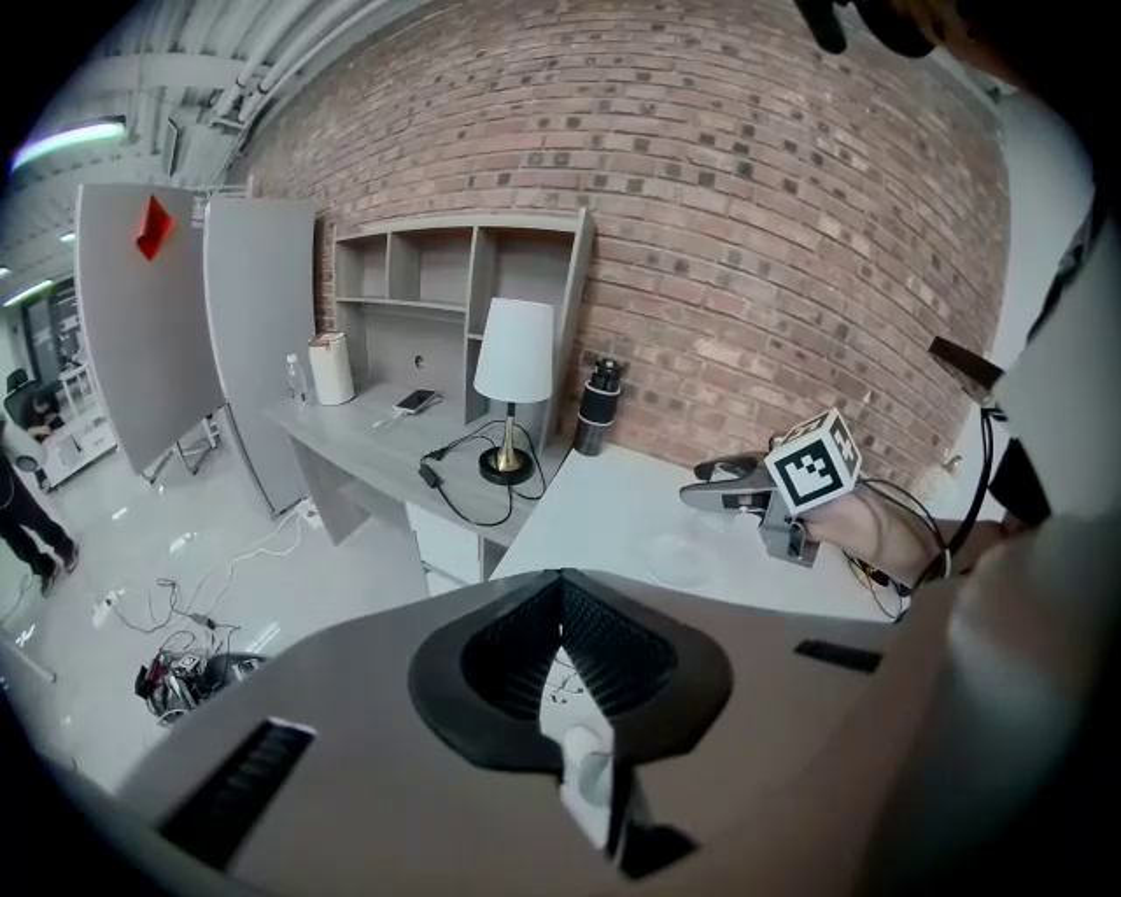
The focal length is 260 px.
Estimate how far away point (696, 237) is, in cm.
49.7
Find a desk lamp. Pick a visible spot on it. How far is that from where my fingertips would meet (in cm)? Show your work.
Where the fingertips would meet: pixel (577, 566), depth ~ 11.0 cm
Desk lamp: pixel (515, 360), depth ~ 45.4 cm
Ahead = object depth - fingertip depth = 45.4 - 11.0 = 34.4 cm
Right of the fingertips ~ -8.5 cm
Down from the fingertips ~ -20.5 cm
Total distance = sqrt(ahead**2 + right**2 + down**2) = sqrt(34.4**2 + (-8.5)**2 + (-20.5)**2) = 40.9 cm
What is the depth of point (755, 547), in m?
0.520
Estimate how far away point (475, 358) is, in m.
0.706
